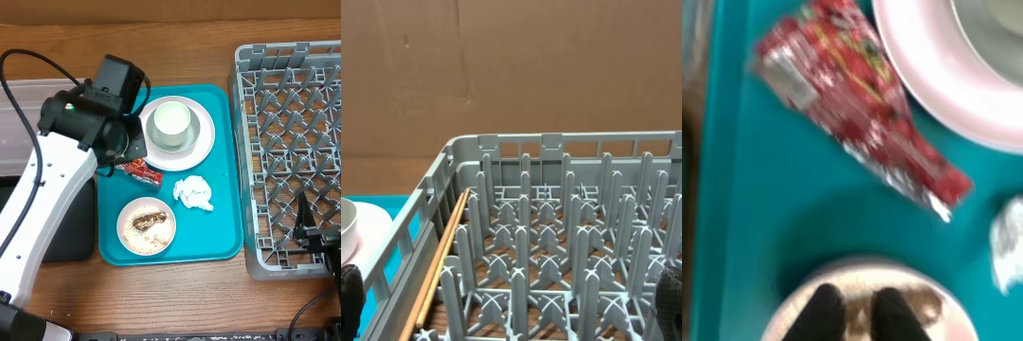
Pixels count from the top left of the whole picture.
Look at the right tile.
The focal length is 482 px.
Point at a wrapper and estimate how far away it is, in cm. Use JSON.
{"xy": [858, 108], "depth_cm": 26.1}
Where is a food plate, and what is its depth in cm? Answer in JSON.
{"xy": [954, 329], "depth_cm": 26.8}
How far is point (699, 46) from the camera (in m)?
0.262
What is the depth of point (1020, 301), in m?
0.304
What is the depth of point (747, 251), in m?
0.287
